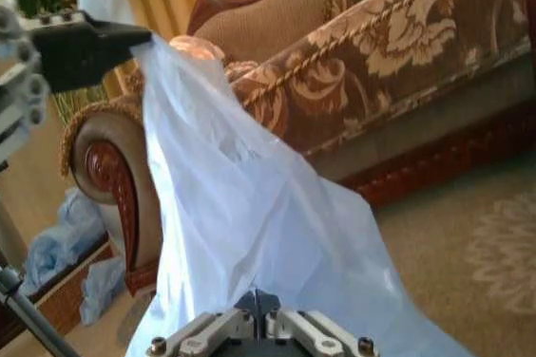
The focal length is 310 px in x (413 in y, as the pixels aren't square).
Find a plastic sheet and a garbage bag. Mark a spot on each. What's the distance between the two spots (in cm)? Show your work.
Plastic sheet: pixel (57, 248), depth ~ 155.3 cm
Garbage bag: pixel (104, 282), depth ~ 150.2 cm
Offset across the image ~ 28.5 cm
Depth offset = 155.3 - 150.2 = 5.1 cm
Straight-line distance = sqrt(offset across the image**2 + depth offset**2) = sqrt(28.5**2 + 5.1**2) = 29.0 cm
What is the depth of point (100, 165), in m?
1.058
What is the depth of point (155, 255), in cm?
112.2
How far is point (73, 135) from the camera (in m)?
1.036
